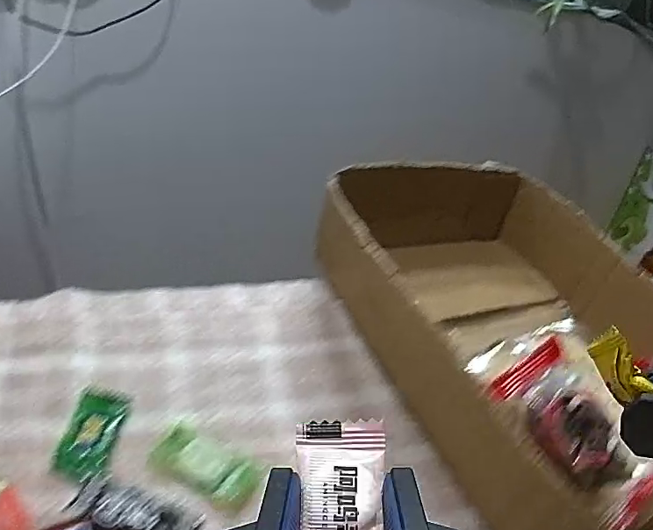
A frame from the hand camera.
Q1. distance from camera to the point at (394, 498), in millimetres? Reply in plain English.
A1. Looking through the camera, the point at (394, 498) is about 104 millimetres away.

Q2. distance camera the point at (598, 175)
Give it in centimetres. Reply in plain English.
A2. From where the picture was taken, the point at (598, 175) is about 84.8 centimetres away.

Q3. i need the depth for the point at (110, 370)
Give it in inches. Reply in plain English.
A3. The distance from the camera to the point at (110, 370) is 9.7 inches.

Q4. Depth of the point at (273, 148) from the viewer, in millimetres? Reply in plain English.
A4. From the viewpoint of this photo, the point at (273, 148) is 682 millimetres away.

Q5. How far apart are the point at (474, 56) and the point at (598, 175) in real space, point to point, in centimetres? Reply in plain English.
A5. The point at (474, 56) and the point at (598, 175) sit about 34.6 centimetres from each other.

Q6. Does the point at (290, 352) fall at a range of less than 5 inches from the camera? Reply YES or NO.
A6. NO

